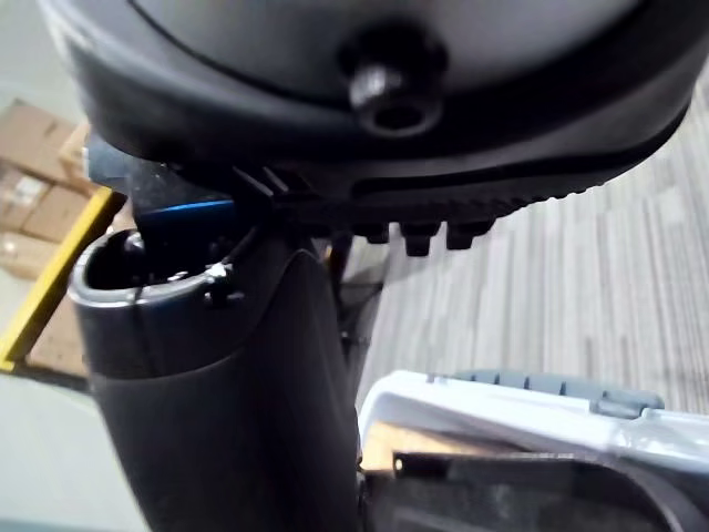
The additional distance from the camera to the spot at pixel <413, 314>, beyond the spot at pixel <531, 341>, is 0.401 m.
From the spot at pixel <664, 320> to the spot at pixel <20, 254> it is 1.896 m.
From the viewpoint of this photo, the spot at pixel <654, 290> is 0.596 m away.
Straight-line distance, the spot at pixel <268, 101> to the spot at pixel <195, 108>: 0.011 m.
